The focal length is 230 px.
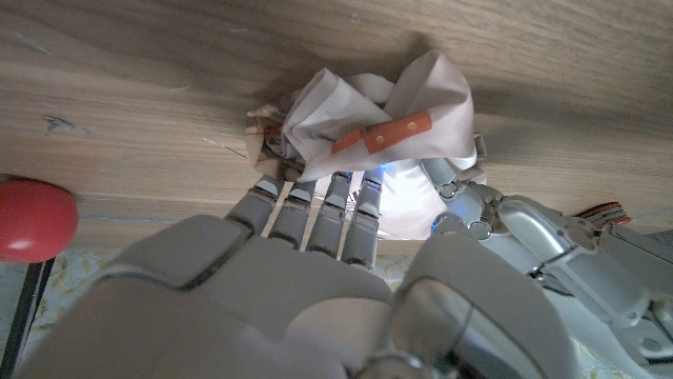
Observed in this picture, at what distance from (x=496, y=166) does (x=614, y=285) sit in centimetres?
14.5

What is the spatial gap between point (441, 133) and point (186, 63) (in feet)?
0.447

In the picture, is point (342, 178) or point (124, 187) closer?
point (342, 178)

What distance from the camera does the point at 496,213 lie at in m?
0.154

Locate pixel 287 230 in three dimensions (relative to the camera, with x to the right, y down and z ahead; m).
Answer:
(-0.024, 0.014, 0.106)

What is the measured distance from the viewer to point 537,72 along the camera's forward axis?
0.134 meters

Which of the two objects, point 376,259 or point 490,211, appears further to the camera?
point 376,259

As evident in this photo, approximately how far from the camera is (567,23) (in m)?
0.109

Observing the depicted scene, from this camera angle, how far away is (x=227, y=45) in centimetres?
11.7

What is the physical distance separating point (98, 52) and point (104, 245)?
53.8 centimetres

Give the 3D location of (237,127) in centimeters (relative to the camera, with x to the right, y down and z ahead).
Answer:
(-7.7, -4.8, 17.5)

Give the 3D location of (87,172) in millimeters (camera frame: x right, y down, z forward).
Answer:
(-243, -23, 225)

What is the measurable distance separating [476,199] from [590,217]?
37.4cm

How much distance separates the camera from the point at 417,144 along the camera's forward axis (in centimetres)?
11.2

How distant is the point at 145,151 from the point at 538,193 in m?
0.440

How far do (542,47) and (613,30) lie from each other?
0.029m

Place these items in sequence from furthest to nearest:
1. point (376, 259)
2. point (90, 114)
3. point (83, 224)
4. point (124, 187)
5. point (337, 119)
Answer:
point (376, 259) → point (83, 224) → point (124, 187) → point (90, 114) → point (337, 119)

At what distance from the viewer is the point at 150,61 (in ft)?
0.402

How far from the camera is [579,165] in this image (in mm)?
244

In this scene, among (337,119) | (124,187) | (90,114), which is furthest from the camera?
(124,187)

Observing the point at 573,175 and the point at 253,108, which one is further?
the point at 573,175

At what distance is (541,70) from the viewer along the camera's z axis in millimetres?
133

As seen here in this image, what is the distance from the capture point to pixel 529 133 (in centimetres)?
18.9
